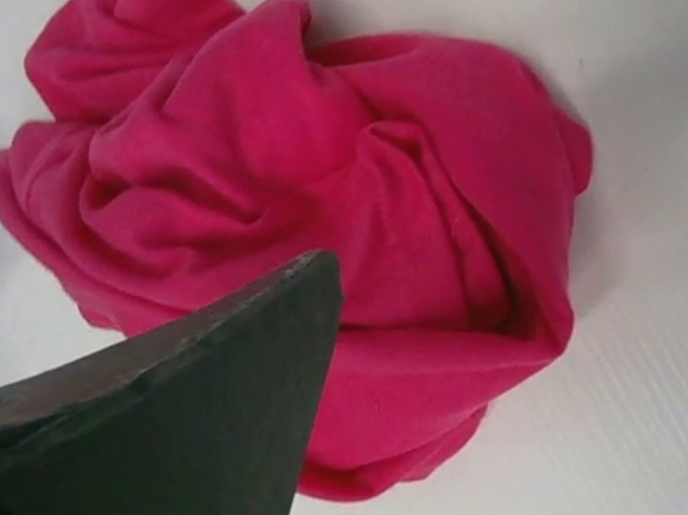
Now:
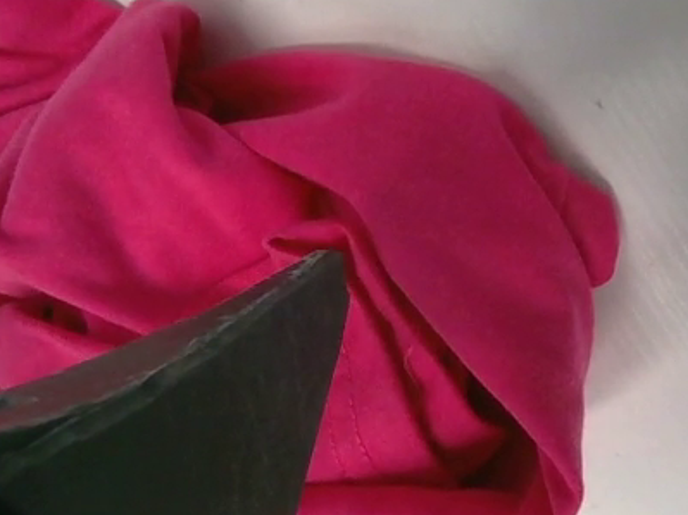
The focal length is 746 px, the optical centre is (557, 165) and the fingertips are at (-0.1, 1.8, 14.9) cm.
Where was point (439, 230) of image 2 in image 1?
[483, 130]
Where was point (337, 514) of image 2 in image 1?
[393, 347]
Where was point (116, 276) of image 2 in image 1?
[235, 163]
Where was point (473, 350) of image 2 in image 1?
[501, 216]
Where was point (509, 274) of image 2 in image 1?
[526, 163]
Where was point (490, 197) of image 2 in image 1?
[513, 116]
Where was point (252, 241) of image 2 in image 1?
[339, 151]
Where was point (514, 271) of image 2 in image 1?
[529, 162]
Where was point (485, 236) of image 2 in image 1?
[511, 137]
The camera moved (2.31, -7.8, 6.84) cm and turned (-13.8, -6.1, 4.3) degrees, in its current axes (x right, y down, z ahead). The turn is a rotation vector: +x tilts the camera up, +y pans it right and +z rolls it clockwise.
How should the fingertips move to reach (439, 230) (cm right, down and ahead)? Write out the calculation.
Match in image 1: (483, 130)
Lens distortion: small
With the camera's turn undone = (483, 130) rotated by (13.8, 6.1, -4.3) degrees = (552, -52)
Shift in y = -52 - 230 = -282 px
Pixels from centre = -52 - 165 = -217 px
Depth = (focal length × move down - pixels from centre × move ahead) / shift = (746 × (-7.8) - (-217) × 6.84) / (-282) = (-5818.8 - (-1484.28)) / (-282) = -4334.52 / (-282) = 15.4 cm
Right of the camera = (x - centre x) × depth / focal length = (439 - 557) × 15.4 / 746 = -2.4 cm
Down from the camera = (y - centre y) × depth / focal length = (230 - 165) × 15.4 / 746 = 1.3 cm
From the fingertips = (right, down, depth) - fingertips = (-2.4, 1.3, 15.4) - (-0.1, 1.8, 14.9) = (-2.3, -0.5, 0.5) cm
Between the fingers? maybe
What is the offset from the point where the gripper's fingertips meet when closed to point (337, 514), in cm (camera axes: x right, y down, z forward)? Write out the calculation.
Match in image 1: (393, 347)
Lens distortion: small
With the camera's turn undone = (393, 347) rotated by (13.8, 6.1, -4.3) degrees = (485, 171)
Shift in y = 171 - 514 = -343 px
Pixels from centre = 171 - 165 = 6 px
Depth = (focal length × move down - pixels from centre × move ahead) / shift = (746 × (-7.8) - 6 × 6.84) / (-343) = (-5818.8 - 41.04) / (-343) = -5859.84 / (-343) = 17.1 cm
Right of the camera = (x - centre x) × depth / focal length = (337 - 557) × 17.1 / 746 = -5.0 cm
Down from the camera = (y - centre y) × depth / focal length = (514 - 165) × 17.1 / 746 = 8.0 cm
From the fingertips = (right, down, depth) - fingertips = (-5.0, 8.0, 17.1) - (-0.1, 1.8, 14.9) = (-4.9, 6.2, 2.2) cm
Between the fingers? no
